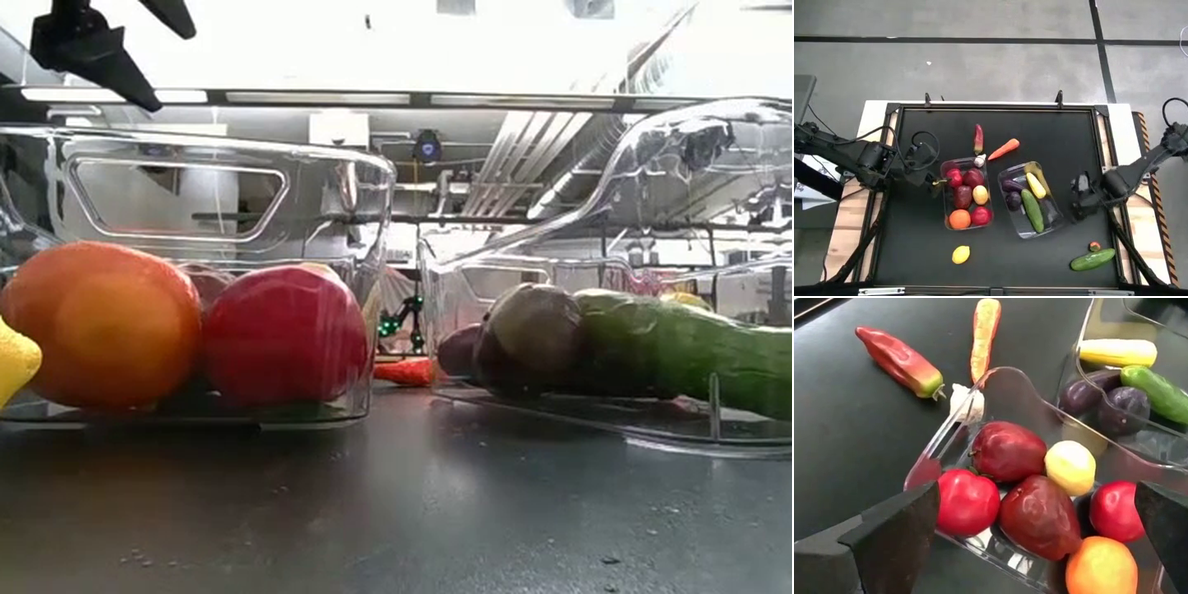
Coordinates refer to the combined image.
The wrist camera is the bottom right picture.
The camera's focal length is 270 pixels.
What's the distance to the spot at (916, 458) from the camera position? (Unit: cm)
32.7cm
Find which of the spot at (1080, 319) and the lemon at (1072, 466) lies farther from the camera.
the spot at (1080, 319)
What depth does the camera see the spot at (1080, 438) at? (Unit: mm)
302mm
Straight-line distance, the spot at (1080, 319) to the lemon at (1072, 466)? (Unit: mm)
314mm
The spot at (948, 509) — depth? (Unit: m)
0.249m
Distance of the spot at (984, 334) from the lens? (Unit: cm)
37.7cm
